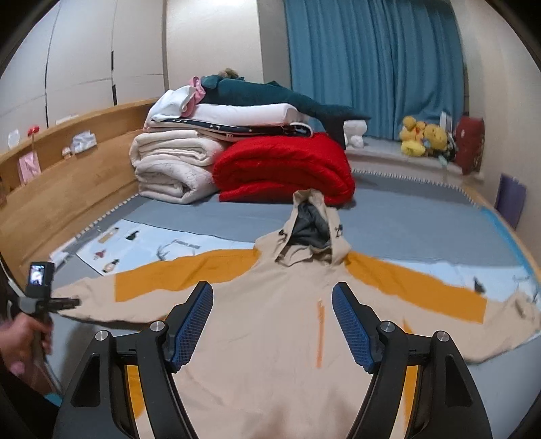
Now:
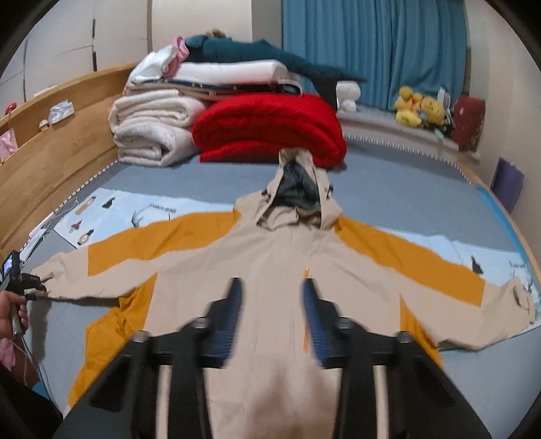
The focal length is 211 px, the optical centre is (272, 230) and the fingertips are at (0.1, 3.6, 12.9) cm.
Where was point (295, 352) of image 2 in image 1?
[309, 370]
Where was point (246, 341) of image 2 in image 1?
[267, 361]
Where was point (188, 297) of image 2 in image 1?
[216, 325]
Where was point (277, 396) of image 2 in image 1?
[293, 408]
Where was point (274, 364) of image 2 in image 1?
[290, 381]
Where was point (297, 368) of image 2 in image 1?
[310, 383]
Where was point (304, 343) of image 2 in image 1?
[318, 362]
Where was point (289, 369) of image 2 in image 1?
[303, 385]
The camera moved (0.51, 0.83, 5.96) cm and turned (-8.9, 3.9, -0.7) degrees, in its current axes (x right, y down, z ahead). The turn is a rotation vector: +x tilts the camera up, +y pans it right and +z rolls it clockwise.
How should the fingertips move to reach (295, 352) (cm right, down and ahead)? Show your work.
Match in image 1: (309, 370)
Lens distortion: too large to triangulate
Depth: about 27.0 cm
Right of the camera: about 3.4 cm
Down from the camera: about 17.8 cm
From the fingertips = (right, down, depth) - fingertips = (3.4, 17.8, 27.0) - (0.1, 3.6, 12.9) = (3.3, 14.2, 14.1) cm
Would closing now pinch that exact spot? no
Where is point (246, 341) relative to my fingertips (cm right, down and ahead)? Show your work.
Match in image 1: (267, 361)
Lens distortion: too large to triangulate
Depth: about 28.4 cm
Right of the camera: about -3.8 cm
Down from the camera: about 16.7 cm
From the fingertips = (right, down, depth) - fingertips = (-3.8, 16.7, 28.4) - (0.1, 3.6, 12.9) = (-3.9, 13.1, 15.5) cm
Would closing now pinch that exact spot? no
